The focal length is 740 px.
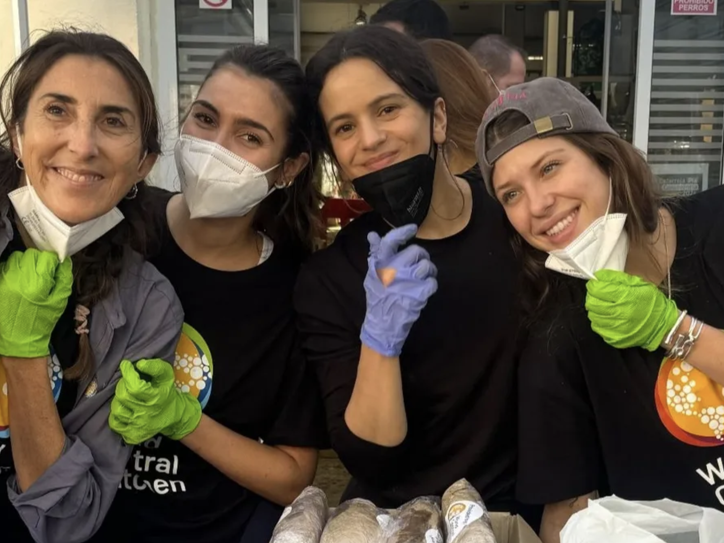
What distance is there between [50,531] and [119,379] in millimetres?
376

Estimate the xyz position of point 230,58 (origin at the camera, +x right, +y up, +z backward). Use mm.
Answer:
(-382, 618, -2153)

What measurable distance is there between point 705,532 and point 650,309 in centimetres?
50

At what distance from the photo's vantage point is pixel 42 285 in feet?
5.28

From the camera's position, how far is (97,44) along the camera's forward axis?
1808 mm

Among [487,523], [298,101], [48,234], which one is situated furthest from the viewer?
[298,101]

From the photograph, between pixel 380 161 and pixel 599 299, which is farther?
pixel 380 161

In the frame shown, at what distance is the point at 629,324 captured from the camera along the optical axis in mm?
1600

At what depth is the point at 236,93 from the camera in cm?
205

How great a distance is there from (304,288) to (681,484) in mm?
1058

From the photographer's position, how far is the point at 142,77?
1853 mm

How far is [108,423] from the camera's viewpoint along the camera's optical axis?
5.76ft

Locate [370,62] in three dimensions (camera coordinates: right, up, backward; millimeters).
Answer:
(21, 546, -1939)

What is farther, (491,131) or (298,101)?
(298,101)

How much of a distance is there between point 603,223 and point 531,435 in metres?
0.53

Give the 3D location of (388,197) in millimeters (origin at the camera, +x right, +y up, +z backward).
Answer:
(68, 189, -1899)

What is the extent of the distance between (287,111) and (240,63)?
20 centimetres

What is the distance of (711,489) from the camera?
1684mm

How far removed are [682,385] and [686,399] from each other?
0.03 meters

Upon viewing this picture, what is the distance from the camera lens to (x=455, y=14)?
7.79m

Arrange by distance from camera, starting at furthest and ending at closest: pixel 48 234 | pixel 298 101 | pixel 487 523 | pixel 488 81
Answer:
pixel 488 81, pixel 298 101, pixel 48 234, pixel 487 523

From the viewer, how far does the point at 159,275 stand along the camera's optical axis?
193 cm

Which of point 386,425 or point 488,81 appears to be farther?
point 488,81
